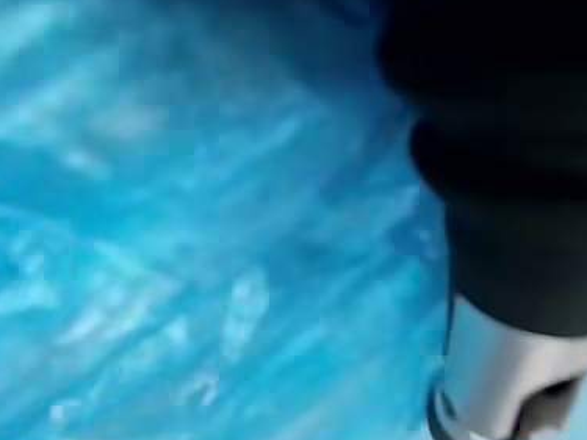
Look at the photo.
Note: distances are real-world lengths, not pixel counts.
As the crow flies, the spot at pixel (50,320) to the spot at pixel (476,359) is 11.3 centimeters.
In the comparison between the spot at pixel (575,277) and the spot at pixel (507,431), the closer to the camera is the spot at pixel (575,277).
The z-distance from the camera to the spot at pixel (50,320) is 13.1 centimeters.
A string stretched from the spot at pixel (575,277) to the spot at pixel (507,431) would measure 5.7 centimeters.
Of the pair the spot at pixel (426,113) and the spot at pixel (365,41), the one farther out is the spot at pixel (365,41).
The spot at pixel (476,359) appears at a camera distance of 11.3 centimeters.
